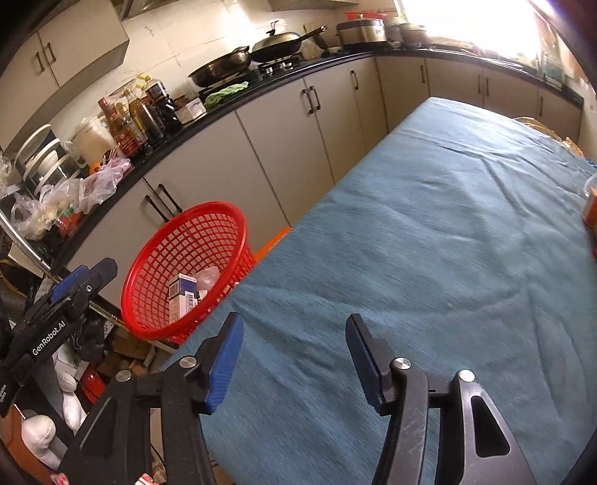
Q1. How far is the spot at (228, 280) from me, looking through this camera? Use cm. Number only.
A1. 20.4

Q2. What is the distance between the camera and the spot at (254, 347)? Use cm. Number only.
A2. 15.7

Q3. Work out how far the spot at (424, 261) is from the camera's viewpoint. Use cm. Number only.
A3. 16.3

Q4. Depth of the spot at (253, 288) from the viewer? Use cm. Number only.
A4. 19.3

Q5. Give the 3D distance separating the spot at (201, 373) and the spot at (424, 261). Use cm. Number only.
A5. 16.8

Q6. Is the spot at (144, 222) nearer the camera than the spot at (201, 373), or is it the reverse?
A6. spot at (201, 373)

Q7. What distance is the spot at (355, 303) from the camera at? Use cm. Number only.
A7. 15.9

